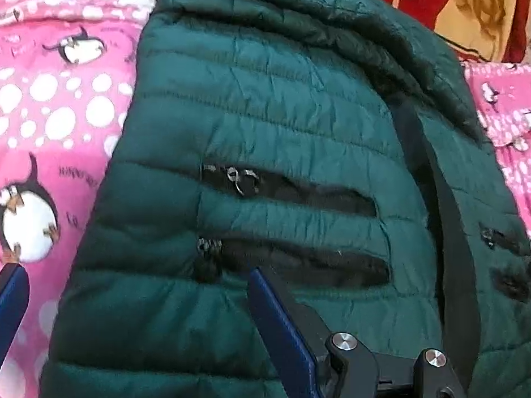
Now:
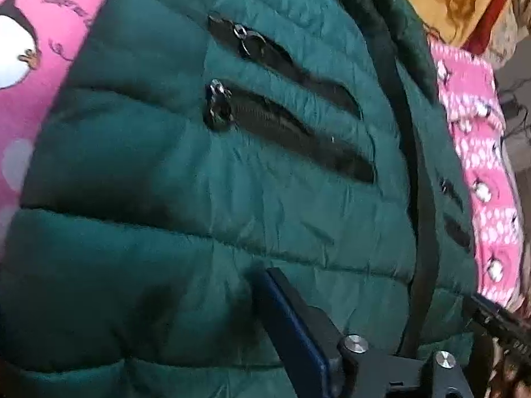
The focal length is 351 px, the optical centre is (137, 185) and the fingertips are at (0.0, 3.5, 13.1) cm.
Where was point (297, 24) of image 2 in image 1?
[304, 131]
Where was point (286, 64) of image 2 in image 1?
[286, 188]
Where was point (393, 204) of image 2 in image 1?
[409, 298]
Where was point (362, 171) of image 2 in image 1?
[370, 277]
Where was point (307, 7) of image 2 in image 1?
[316, 105]
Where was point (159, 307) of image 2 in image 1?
out of view
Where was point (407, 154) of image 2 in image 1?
[435, 232]
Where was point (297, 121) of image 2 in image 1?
[295, 248]
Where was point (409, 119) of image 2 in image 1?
[434, 192]
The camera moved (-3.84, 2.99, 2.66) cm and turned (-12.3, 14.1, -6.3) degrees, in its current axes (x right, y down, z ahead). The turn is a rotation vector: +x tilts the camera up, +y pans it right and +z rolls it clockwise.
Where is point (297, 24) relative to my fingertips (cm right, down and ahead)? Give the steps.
Same point in image 1: (304, 131)
Lens distortion: too large to triangulate
Depth ≈ 17.7 cm
Right of the camera ≈ 9.6 cm
Down from the camera ≈ -9.6 cm
From the fingertips = (right, down, depth) - fingertips = (9.6, -9.6, 17.7) - (0.0, 3.5, 13.1) = (9.6, -13.1, 4.6) cm
Between the fingers? no
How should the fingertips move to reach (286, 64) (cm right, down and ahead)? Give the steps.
Same point in image 1: (286, 188)
Lens distortion: too large to triangulate
Depth ≈ 15.5 cm
Right of the camera ≈ 7.4 cm
Down from the camera ≈ -6.0 cm
From the fingertips = (right, down, depth) - fingertips = (7.4, -6.0, 15.5) - (0.0, 3.5, 13.1) = (7.4, -9.5, 2.4) cm
Between the fingers? no
